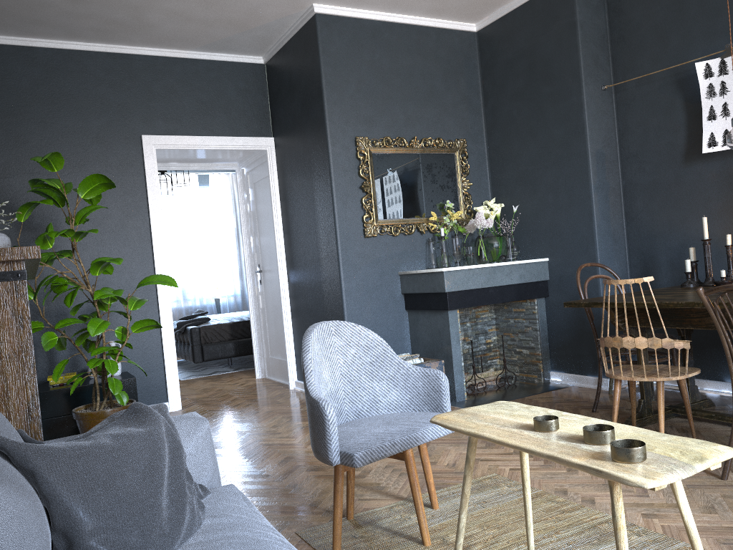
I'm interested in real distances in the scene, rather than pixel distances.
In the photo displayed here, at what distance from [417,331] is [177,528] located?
367 centimetres

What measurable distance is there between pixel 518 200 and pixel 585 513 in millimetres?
3187

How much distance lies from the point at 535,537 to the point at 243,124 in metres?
4.42

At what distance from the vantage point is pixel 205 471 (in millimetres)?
1926

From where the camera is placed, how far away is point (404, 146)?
5.06m

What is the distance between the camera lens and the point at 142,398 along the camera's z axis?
16.9ft

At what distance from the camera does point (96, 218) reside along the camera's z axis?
503 cm

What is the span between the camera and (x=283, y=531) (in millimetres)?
2527

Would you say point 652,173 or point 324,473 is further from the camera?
point 652,173

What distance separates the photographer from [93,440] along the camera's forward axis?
52.9 inches

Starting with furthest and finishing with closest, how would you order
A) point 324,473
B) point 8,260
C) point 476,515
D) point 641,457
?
point 324,473, point 476,515, point 8,260, point 641,457

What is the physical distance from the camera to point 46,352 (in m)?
4.84

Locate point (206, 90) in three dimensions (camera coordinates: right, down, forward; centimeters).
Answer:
(-138, -168, 547)

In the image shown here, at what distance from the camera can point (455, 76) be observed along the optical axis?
5.31 metres

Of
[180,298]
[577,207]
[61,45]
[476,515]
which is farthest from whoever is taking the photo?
[180,298]

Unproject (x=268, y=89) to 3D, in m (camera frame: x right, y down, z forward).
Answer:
(-0.89, -1.77, 5.72)

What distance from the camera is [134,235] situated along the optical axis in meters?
5.16

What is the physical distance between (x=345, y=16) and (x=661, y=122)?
7.94 feet

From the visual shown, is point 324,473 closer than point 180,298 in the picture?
Yes

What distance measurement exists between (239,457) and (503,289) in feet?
7.49

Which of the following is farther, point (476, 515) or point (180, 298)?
point (180, 298)

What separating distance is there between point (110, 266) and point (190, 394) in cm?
206

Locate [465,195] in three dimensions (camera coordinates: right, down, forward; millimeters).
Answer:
(833, -756, 5332)
